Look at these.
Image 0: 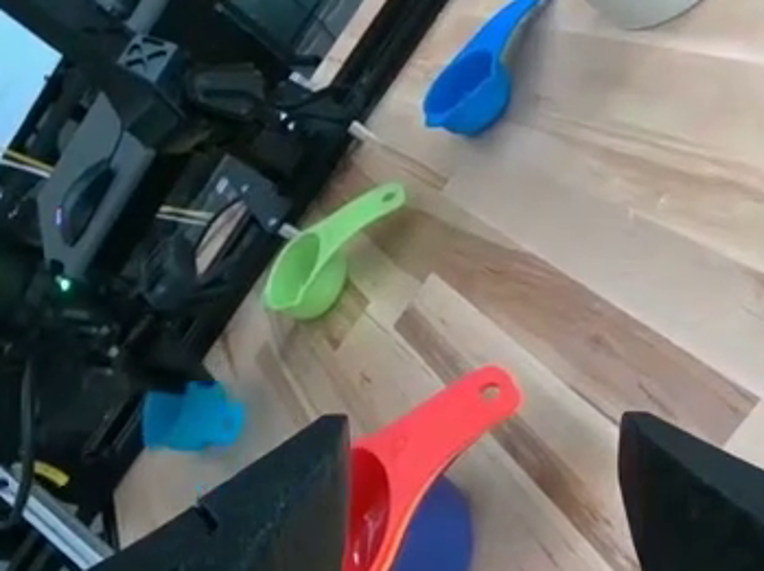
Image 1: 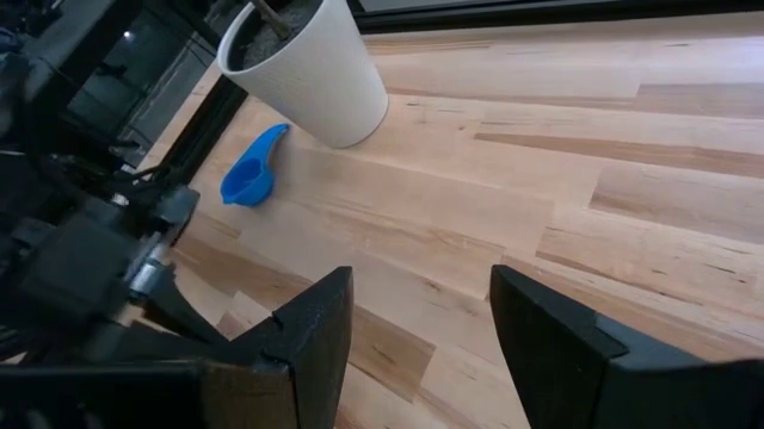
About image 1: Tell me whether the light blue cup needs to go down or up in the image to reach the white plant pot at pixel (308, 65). up
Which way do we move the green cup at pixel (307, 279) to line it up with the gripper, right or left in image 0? right
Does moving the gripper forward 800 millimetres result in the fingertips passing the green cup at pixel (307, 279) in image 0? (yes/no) yes
